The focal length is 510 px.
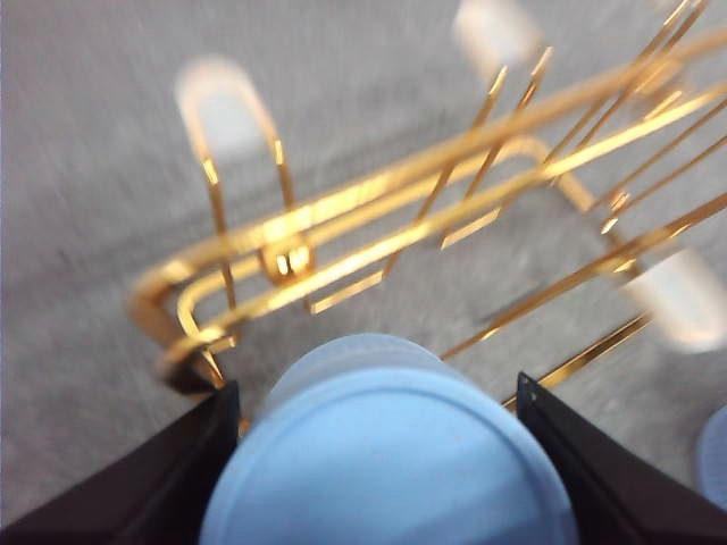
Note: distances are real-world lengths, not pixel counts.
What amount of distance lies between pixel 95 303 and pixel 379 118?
18.9 cm

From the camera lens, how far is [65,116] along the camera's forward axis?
0.286 meters

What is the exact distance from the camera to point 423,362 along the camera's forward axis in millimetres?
101

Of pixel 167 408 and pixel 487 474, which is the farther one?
pixel 167 408

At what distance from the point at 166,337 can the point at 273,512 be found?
17.9 centimetres

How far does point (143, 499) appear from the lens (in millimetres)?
78

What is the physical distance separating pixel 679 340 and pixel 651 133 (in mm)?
272

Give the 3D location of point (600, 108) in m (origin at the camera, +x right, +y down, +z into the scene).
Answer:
(0.148, -0.109, 0.346)

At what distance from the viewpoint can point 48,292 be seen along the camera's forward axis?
0.818 ft

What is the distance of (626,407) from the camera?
0.273 m

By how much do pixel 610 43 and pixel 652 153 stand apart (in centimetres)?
9.6

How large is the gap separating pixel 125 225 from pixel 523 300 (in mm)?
216

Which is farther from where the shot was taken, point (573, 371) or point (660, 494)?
point (573, 371)

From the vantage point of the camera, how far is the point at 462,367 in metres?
0.266

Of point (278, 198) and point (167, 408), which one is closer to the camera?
point (167, 408)

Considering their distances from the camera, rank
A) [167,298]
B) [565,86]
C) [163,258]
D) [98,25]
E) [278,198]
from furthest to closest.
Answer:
[565,86], [98,25], [278,198], [163,258], [167,298]

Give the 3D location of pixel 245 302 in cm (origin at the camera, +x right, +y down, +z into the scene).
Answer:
(-6.7, 1.6, 26.1)

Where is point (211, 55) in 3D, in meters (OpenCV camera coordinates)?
(-0.102, -0.133, 0.318)

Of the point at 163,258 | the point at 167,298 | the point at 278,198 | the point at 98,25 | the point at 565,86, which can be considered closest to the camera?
the point at 167,298

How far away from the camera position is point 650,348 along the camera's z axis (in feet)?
0.947

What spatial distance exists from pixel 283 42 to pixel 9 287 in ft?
0.689

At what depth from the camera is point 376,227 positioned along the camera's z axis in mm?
290

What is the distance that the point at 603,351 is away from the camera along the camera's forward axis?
0.283 meters
